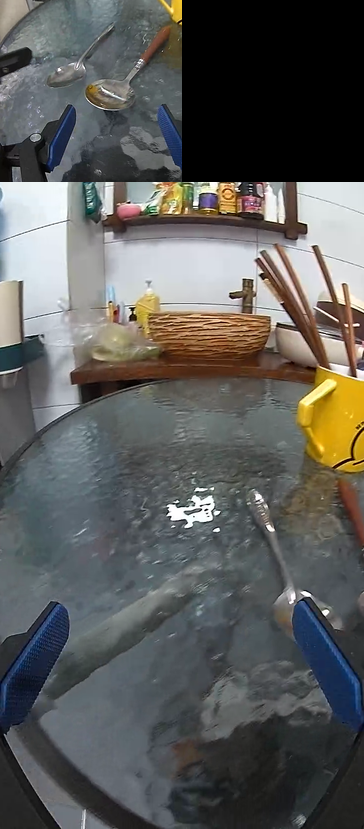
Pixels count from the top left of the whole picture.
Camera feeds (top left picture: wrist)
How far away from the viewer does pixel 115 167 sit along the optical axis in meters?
0.118

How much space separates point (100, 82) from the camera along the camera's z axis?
15.8cm

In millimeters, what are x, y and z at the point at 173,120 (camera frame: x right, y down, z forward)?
(51, 20, 87)

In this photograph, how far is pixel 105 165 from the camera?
0.121m

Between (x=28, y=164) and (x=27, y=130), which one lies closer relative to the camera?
(x=28, y=164)

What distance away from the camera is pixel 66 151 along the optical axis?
0.441ft

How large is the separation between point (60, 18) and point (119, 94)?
0.235m

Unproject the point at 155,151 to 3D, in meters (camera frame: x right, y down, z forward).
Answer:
(0.052, 0.054, 0.119)

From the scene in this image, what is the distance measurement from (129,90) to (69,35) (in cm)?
15.3

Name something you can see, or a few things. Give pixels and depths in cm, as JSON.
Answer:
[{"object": "all-metal spoon", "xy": [76, 67], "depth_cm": 19.4}, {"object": "brown handle", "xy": [155, 44], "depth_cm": 18.5}]

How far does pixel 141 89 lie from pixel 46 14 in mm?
293

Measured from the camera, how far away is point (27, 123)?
15.9 cm

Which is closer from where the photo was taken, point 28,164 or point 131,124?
point 28,164

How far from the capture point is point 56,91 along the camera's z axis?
179 millimetres

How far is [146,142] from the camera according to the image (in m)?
0.126

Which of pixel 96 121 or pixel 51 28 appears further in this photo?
pixel 51 28

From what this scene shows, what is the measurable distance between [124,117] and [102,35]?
139 mm

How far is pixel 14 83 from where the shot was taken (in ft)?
0.659
